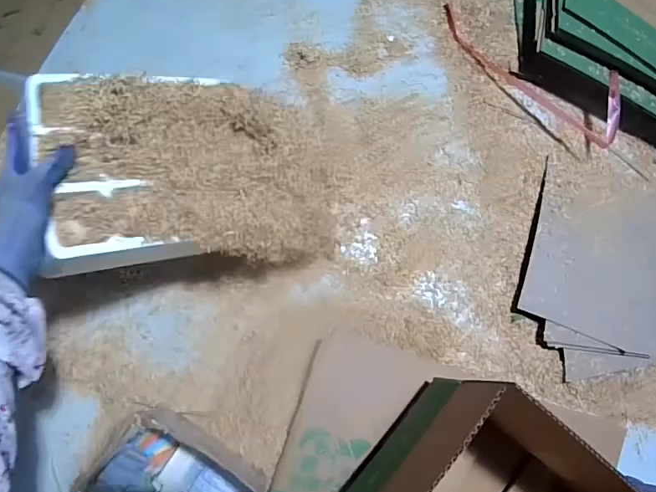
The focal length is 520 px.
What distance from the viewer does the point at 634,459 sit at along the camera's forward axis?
0.58 meters

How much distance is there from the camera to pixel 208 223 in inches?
18.64

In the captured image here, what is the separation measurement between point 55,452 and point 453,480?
47.8 centimetres

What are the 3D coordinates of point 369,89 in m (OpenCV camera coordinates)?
(0.059, -0.217, 0.688)

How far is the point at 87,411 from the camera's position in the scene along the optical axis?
54.7 centimetres

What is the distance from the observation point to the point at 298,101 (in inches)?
26.15

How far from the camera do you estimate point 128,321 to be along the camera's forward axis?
1.908 feet

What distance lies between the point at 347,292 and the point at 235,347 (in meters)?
0.15

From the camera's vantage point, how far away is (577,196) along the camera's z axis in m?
0.66

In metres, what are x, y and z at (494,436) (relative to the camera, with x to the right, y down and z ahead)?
(0.191, 0.213, 0.532)

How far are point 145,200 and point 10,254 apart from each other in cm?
14.1

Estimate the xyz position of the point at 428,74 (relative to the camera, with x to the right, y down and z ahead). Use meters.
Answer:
(0.146, -0.247, 0.701)

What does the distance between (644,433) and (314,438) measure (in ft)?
1.57

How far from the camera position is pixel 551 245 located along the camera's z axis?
2.069 feet

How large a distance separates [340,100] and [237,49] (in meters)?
0.16

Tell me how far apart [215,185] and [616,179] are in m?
0.58

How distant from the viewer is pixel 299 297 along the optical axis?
0.60 meters

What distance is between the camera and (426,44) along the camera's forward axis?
712 millimetres
